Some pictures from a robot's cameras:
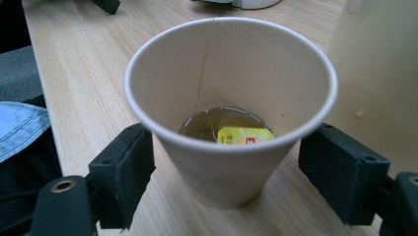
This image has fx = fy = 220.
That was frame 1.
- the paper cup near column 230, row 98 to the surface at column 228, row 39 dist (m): 0.039
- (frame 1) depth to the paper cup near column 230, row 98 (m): 0.124
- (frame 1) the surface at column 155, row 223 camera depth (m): 0.122
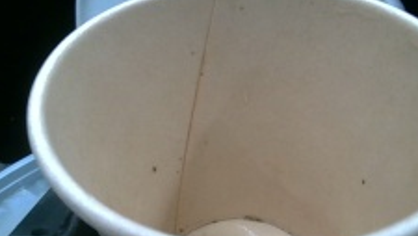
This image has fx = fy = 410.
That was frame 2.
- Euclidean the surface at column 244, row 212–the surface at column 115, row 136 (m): 0.079
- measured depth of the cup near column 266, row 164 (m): 0.137
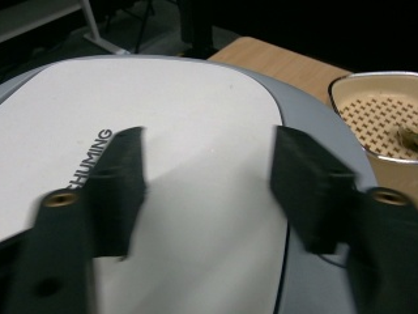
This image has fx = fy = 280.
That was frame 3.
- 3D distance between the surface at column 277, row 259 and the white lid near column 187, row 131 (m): 0.055
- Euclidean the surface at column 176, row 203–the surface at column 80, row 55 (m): 2.098
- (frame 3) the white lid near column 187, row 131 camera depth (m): 0.107
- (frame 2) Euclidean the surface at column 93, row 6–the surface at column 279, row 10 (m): 0.148
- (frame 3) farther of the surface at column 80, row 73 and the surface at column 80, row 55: surface at column 80, row 55
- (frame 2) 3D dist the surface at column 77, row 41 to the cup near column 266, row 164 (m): 0.080
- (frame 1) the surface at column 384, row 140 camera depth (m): 0.107
